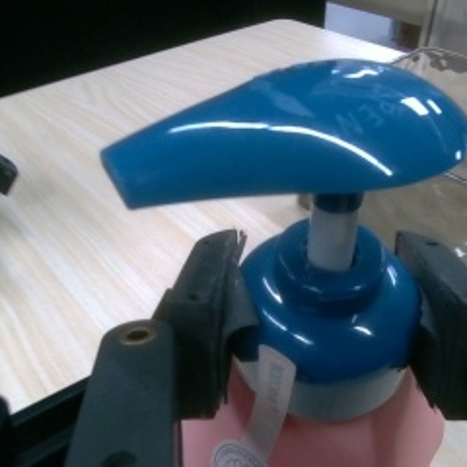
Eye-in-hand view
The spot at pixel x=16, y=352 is zero centimetres above the table.
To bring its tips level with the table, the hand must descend eleven centimetres.
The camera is nineteen centimetres above the table.
